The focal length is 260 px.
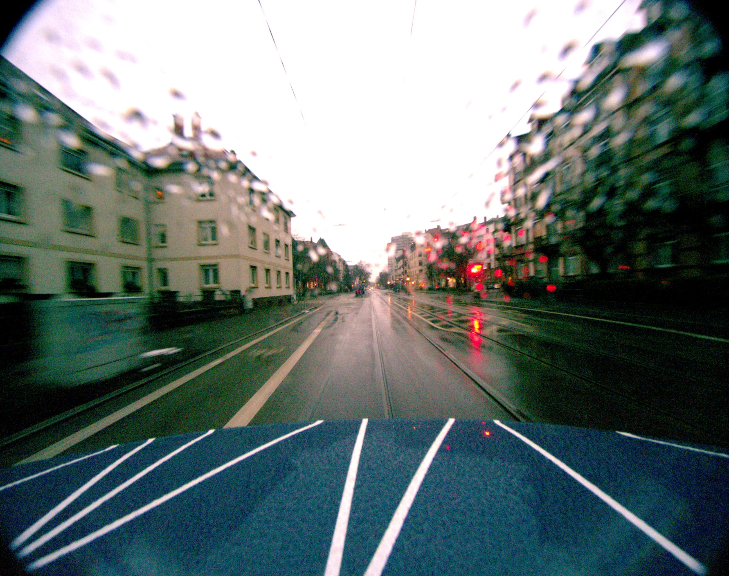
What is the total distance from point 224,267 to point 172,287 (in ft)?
12.5

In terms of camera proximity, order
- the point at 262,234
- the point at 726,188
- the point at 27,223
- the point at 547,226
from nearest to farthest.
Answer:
the point at 27,223 < the point at 726,188 < the point at 262,234 < the point at 547,226

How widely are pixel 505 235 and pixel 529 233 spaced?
4495cm

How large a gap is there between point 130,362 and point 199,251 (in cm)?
1431

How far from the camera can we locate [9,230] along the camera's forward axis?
415 inches

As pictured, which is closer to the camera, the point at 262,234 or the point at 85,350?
the point at 85,350

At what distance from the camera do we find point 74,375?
427 cm

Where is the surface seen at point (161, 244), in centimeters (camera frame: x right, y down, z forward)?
(-1424, -322, 1787)

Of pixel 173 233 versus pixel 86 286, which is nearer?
pixel 86 286

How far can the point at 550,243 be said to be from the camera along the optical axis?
2313 cm

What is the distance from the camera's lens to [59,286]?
12175 millimetres

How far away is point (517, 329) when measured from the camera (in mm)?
8437

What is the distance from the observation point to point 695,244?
13.6m

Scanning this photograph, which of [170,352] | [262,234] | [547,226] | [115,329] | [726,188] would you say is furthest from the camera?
[547,226]

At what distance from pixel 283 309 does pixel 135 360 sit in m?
17.0

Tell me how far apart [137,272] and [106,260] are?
7.17ft

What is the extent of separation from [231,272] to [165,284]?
16.8 feet

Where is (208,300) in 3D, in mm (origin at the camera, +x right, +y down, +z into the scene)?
(-8570, 533, 13965)

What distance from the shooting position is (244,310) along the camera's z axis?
17447mm

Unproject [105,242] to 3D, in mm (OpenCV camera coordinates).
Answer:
(-14608, -2737, 14352)

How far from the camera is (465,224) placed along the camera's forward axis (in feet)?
155

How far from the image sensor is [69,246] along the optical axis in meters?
12.6
